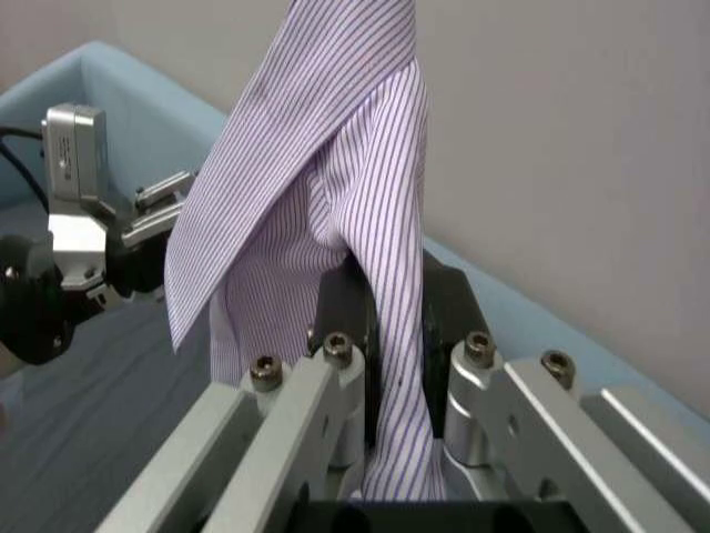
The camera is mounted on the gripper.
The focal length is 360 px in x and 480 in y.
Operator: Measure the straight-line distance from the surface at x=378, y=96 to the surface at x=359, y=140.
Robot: It's about 0.5 inches.
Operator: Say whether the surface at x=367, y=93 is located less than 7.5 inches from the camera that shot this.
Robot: Yes.
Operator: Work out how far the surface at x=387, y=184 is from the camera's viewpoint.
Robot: I'd say 4.6 inches.
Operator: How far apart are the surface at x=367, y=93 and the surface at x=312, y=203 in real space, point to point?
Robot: Roughly 1.4 inches.
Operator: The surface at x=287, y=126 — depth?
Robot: 5.3 inches.
